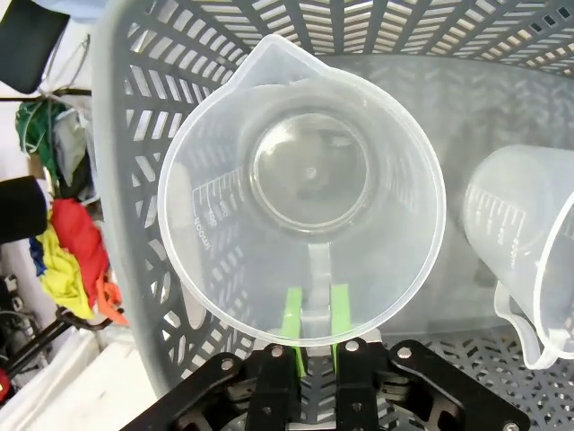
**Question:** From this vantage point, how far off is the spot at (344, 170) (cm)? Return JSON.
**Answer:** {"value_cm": 18.7}

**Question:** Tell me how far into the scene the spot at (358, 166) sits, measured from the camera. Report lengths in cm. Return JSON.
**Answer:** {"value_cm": 18.5}

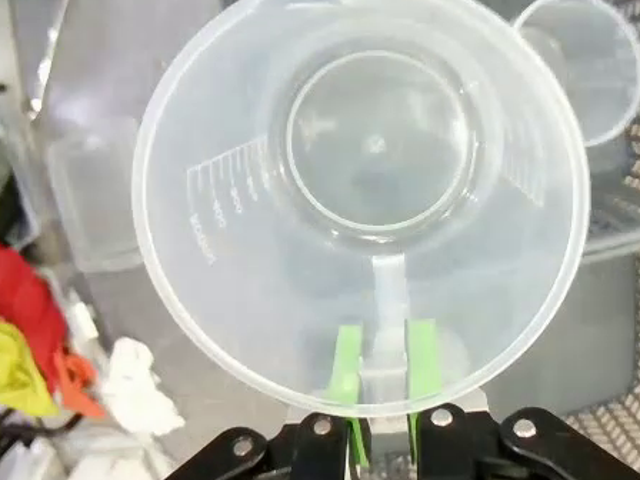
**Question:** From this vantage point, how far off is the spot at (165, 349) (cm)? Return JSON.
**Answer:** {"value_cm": 145.9}

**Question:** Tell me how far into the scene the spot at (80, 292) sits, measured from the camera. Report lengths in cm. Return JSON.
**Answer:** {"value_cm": 141.9}

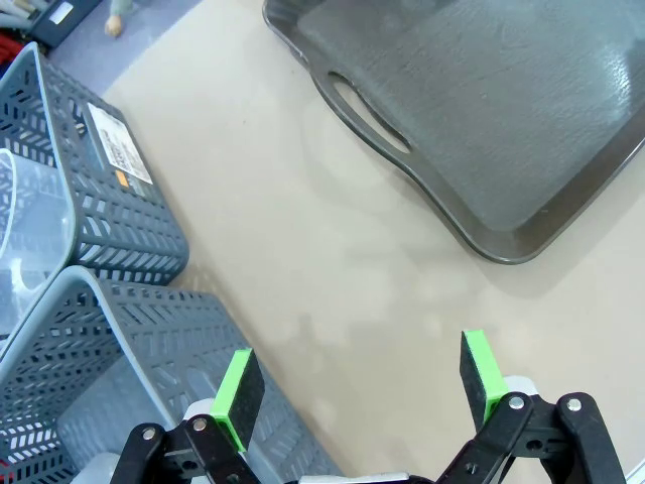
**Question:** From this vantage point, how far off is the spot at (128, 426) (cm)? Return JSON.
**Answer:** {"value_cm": 27.3}

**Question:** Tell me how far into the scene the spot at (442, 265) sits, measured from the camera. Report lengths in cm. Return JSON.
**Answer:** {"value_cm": 23.5}

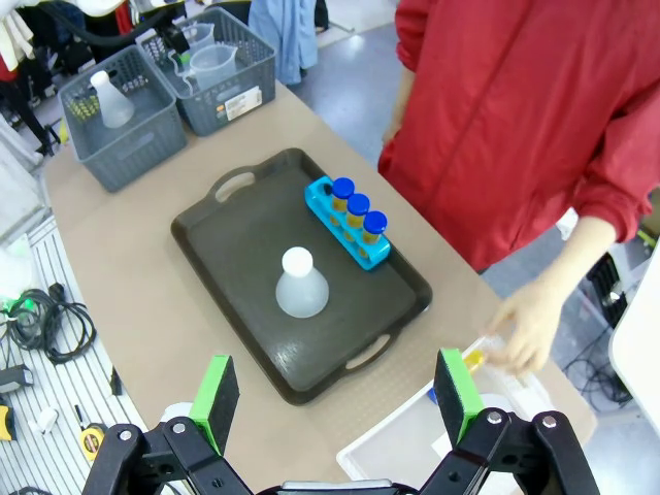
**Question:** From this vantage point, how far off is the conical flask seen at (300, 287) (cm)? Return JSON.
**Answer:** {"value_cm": 51.2}

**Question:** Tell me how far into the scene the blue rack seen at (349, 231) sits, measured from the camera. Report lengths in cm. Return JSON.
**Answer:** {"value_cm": 58.6}

